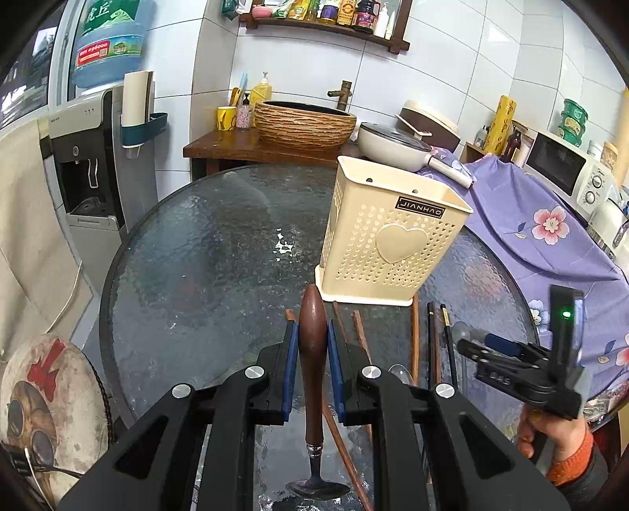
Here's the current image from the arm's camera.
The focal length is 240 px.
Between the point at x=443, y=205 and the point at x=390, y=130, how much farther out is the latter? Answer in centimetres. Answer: Approximately 59.0 centimeters
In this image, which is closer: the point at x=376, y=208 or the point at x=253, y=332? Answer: The point at x=376, y=208
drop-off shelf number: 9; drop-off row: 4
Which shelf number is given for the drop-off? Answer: The drop-off shelf number is 9.
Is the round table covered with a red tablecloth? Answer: No, its glass top is bare.
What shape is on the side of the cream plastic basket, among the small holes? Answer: There is a heart shape on its side.
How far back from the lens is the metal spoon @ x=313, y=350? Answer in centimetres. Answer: Approximately 11.1 centimeters
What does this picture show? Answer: A black gripper holds a wooden-handled spoon over a round glass table with a cream basket and other utensils on it, while a hand holds a second gripper at the right.
